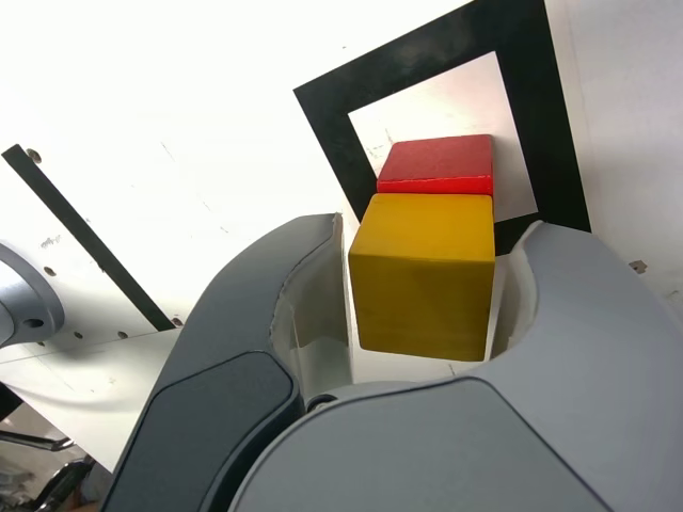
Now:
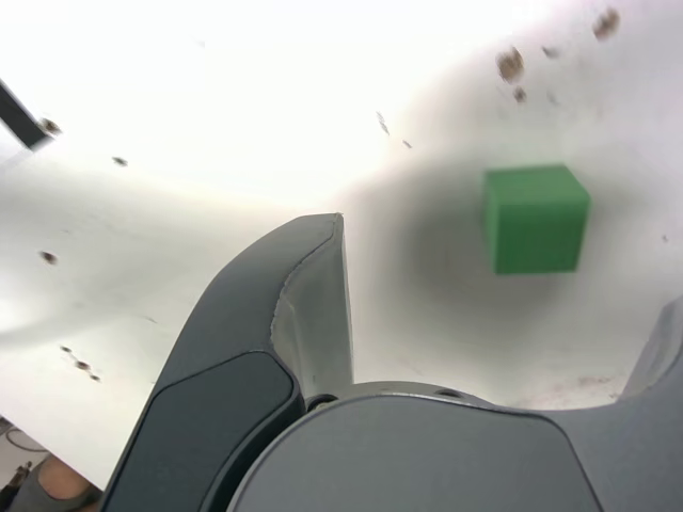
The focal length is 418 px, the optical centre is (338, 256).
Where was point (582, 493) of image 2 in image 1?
on the gripper
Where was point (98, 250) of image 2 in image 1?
hidden
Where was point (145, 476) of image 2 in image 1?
on the gripper
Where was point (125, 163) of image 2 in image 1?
hidden
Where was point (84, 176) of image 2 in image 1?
hidden
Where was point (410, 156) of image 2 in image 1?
hidden
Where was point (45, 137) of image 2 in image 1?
[172, 327]
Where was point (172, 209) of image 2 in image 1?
hidden
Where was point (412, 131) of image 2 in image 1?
hidden
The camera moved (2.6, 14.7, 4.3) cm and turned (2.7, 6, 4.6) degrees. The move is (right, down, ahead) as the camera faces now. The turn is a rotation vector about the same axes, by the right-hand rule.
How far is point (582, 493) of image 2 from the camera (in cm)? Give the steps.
Match in image 1: it moves with the camera, so can't triangulate
Depth by eye ≈ 4.8 cm
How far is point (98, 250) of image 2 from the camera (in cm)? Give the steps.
Match in image 1: hidden, so can't triangulate
Depth by eye ≈ 28.6 cm
